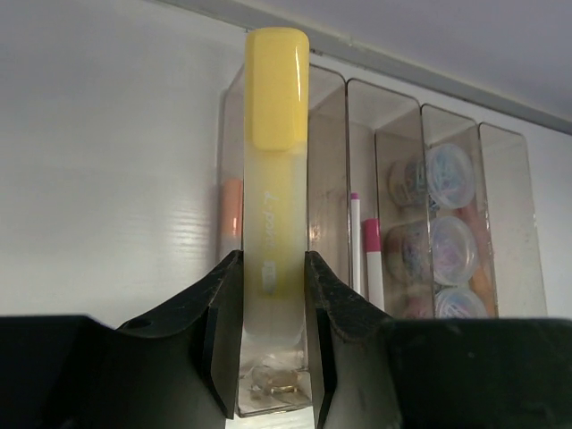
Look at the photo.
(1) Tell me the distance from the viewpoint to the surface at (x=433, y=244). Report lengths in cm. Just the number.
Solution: 29.3
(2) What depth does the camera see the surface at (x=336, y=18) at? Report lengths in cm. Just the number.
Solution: 34.0
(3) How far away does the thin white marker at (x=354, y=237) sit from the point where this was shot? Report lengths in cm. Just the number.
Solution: 30.8
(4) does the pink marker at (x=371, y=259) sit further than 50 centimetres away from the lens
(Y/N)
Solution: N.
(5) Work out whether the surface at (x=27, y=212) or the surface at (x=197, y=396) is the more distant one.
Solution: surface at (x=27, y=212)
